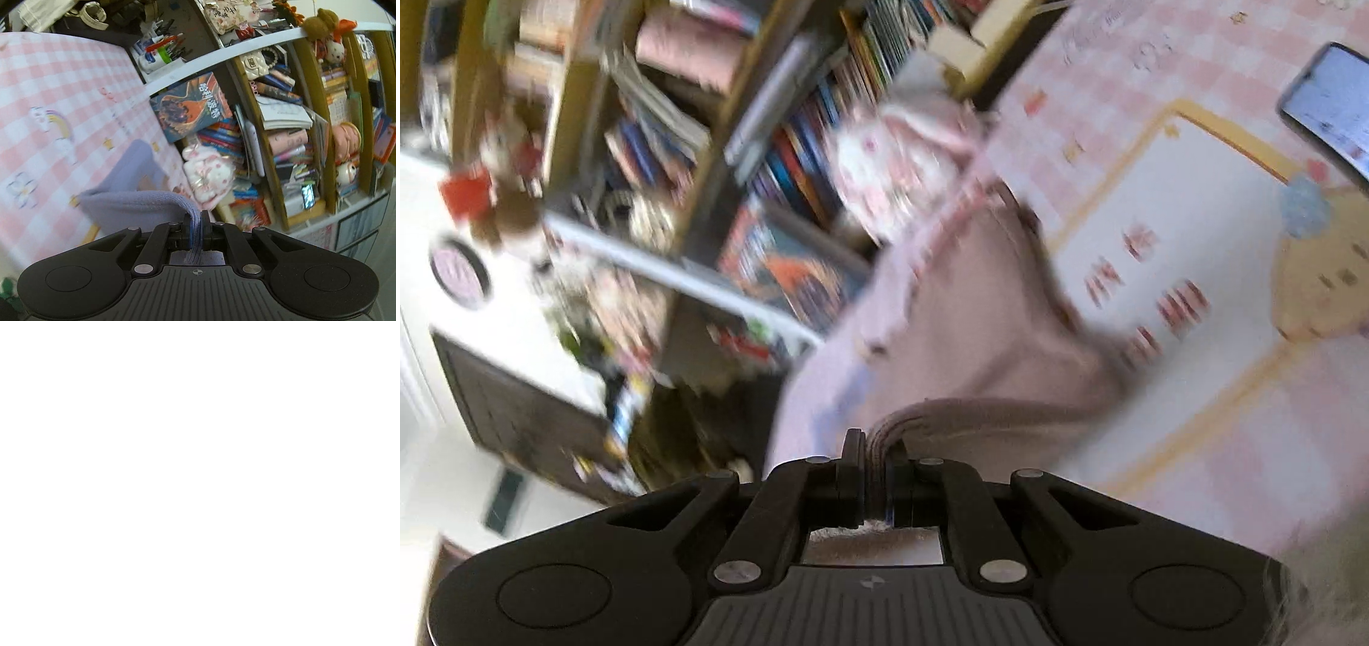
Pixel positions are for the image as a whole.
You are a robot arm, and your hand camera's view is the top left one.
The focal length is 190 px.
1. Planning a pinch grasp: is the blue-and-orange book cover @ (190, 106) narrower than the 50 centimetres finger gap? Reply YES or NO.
YES
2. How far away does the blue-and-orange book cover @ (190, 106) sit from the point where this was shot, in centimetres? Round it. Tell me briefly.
Along the camera's viewing axis, the blue-and-orange book cover @ (190, 106) is 58 centimetres out.
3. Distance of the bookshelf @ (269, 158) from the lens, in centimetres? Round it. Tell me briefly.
In this image, the depth of the bookshelf @ (269, 158) is roughly 68 centimetres.
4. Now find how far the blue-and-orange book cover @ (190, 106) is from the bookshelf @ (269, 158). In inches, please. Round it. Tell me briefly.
Measured in 3D, the distance from the bookshelf @ (269, 158) to the blue-and-orange book cover @ (190, 106) is 14 inches.
